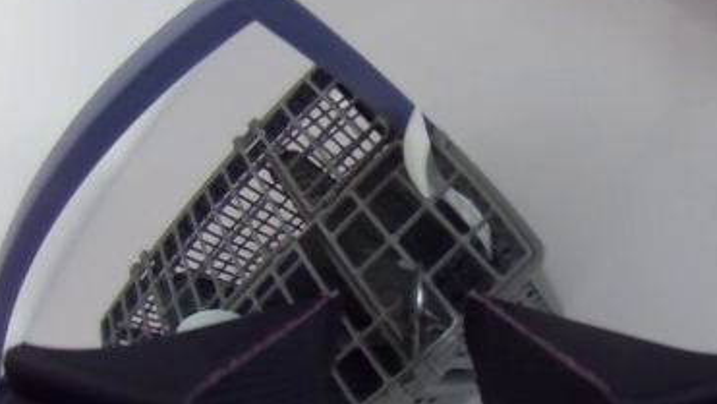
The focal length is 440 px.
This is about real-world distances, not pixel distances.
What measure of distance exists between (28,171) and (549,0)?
0.66 meters

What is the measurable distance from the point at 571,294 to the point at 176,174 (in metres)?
0.42

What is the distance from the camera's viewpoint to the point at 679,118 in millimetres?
213

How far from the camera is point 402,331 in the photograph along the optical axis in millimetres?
136

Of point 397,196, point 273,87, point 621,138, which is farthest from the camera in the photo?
point 273,87

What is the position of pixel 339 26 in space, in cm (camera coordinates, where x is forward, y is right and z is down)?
(41.7, -2.2, -17.6)

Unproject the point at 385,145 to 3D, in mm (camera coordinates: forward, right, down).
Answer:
(166, 10, -21)

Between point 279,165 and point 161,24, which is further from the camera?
point 161,24

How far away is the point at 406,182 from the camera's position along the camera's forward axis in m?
0.15

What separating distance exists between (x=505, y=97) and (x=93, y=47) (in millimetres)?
488

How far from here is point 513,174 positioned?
0.26 meters

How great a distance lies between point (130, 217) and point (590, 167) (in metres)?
0.50

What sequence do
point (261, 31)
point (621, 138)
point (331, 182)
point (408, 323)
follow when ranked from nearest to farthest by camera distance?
point (408, 323)
point (331, 182)
point (621, 138)
point (261, 31)

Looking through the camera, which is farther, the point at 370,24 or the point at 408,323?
the point at 370,24

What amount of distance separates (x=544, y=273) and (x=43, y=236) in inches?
9.22

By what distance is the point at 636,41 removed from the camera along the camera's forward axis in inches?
9.63

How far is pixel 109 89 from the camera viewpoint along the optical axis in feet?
0.33

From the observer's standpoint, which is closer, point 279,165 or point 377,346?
point 377,346

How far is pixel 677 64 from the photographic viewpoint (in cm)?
22.3

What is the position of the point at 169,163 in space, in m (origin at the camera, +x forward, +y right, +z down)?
(0.489, -0.227, -0.045)

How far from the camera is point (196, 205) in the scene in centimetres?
22.1

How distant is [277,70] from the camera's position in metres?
0.44

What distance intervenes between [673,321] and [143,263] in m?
0.29
